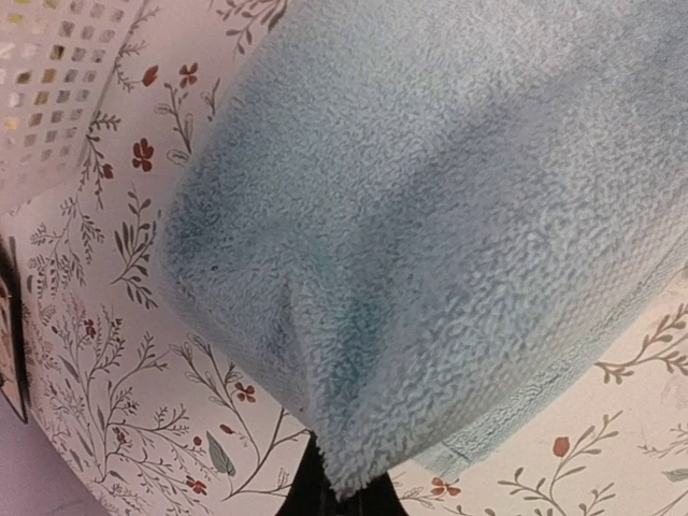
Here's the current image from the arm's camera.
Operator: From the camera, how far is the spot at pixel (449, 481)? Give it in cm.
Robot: 13.6
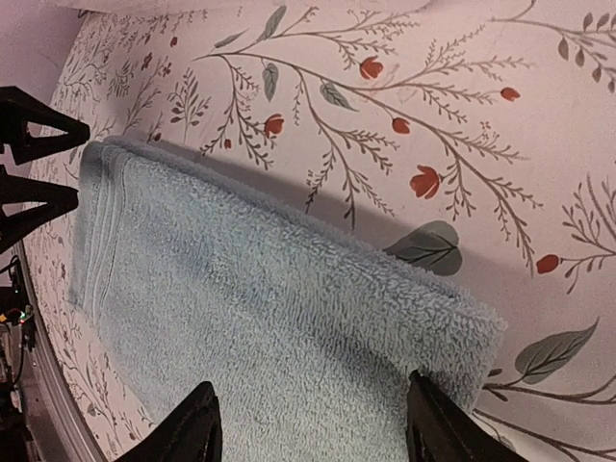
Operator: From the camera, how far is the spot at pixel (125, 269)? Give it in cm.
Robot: 18.9
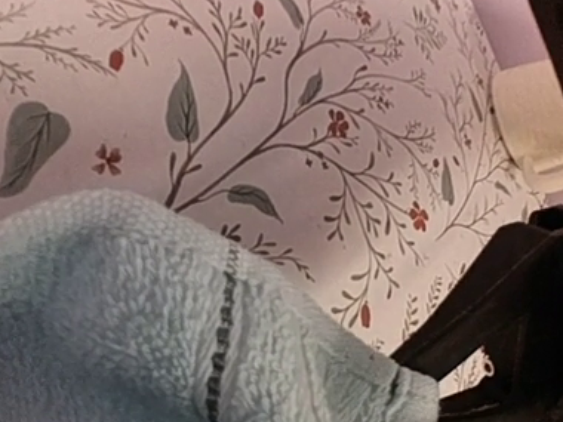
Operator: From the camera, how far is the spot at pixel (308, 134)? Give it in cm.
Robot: 22.8
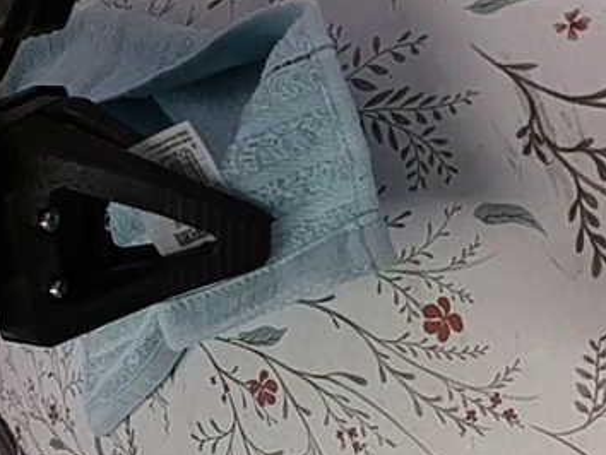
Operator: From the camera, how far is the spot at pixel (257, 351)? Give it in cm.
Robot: 23.7
